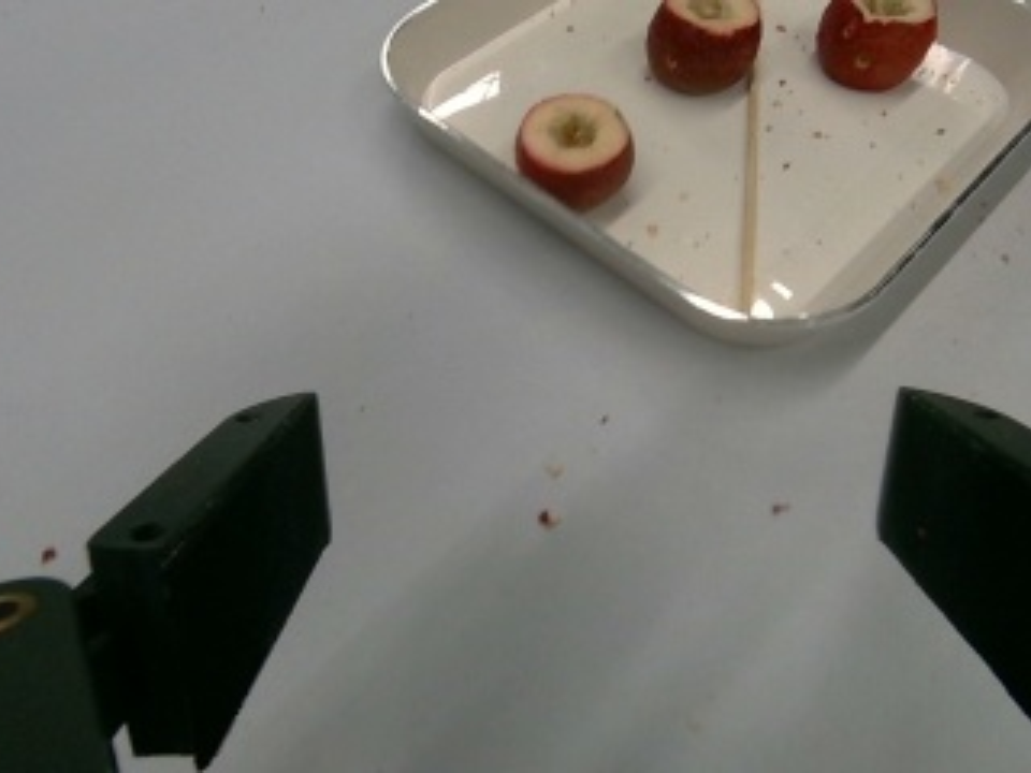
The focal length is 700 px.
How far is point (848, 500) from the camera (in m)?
0.14
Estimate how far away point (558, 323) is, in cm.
16.7
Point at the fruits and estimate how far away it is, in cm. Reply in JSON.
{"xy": [578, 152], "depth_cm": 16.8}
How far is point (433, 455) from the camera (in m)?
0.15
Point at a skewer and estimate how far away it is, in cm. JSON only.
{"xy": [749, 181], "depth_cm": 18.4}
